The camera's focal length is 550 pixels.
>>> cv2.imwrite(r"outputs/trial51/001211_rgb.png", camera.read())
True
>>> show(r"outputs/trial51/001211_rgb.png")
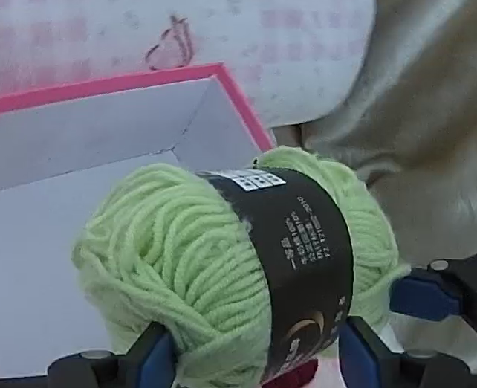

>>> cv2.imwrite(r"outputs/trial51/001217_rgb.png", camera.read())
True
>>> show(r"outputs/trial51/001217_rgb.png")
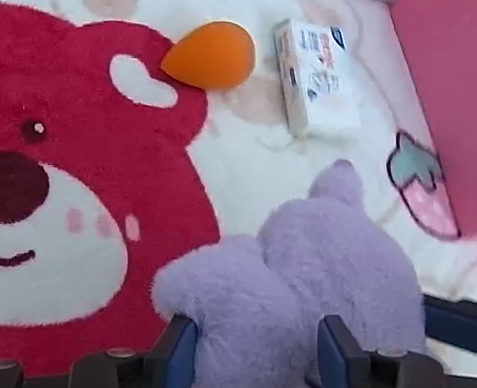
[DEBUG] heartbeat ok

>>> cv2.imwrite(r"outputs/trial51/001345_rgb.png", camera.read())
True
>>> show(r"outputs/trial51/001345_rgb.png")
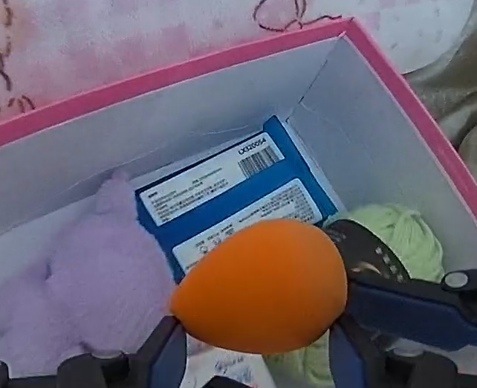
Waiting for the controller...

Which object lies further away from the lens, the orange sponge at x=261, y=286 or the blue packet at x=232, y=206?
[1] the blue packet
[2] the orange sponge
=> 1
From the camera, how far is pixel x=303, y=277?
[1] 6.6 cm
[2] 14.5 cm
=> 2
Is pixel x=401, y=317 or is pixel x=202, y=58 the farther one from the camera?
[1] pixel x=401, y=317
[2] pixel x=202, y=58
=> 2
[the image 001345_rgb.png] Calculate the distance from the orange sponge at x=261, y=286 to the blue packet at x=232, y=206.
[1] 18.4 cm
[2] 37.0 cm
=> 1
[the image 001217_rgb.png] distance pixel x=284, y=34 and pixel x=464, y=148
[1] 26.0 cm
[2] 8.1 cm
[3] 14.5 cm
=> 3
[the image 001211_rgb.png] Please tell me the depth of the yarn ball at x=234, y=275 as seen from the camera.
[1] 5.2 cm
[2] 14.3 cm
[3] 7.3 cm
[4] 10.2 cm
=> 2
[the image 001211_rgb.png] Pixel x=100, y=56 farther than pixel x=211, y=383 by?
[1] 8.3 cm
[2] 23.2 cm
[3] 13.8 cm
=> 2
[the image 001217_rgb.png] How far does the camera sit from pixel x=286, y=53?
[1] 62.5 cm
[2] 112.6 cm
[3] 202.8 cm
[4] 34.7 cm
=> 4
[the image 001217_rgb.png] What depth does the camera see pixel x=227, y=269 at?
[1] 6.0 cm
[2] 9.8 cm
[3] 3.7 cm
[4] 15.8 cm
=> 4
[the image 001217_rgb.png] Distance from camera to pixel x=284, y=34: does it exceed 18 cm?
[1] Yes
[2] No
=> 1
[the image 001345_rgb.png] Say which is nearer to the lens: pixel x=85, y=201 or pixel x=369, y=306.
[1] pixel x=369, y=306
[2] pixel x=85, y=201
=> 1
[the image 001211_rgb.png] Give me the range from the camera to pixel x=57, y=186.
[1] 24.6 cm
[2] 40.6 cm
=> 2
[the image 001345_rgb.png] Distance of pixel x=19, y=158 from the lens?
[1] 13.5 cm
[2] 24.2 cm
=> 2
